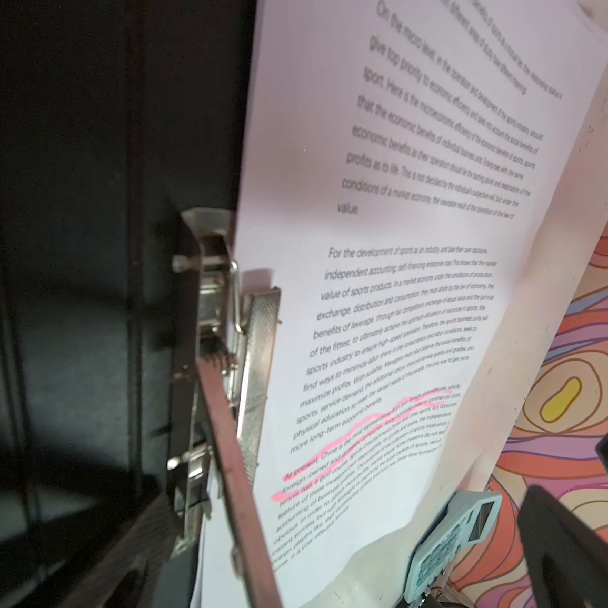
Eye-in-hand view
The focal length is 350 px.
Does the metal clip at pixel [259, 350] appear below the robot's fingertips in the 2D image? no
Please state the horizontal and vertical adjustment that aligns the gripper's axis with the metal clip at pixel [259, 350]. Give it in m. left 0.020, up 0.035
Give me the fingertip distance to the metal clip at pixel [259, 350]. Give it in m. 0.046
